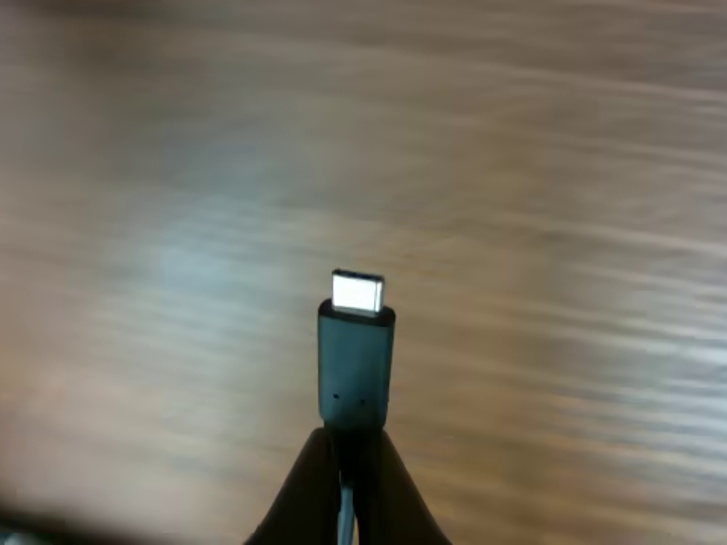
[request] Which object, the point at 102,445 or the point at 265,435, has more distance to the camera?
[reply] point at 102,445
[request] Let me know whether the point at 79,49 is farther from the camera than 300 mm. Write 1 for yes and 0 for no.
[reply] 0
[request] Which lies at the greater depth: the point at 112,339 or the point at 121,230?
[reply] point at 112,339
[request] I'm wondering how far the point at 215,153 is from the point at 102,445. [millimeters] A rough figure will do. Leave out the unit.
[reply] 168
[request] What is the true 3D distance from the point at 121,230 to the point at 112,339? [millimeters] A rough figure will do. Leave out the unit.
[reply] 53
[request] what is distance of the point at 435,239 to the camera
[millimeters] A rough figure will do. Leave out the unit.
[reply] 140
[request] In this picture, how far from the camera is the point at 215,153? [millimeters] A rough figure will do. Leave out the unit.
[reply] 141
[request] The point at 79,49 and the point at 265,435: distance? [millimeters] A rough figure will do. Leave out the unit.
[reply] 150
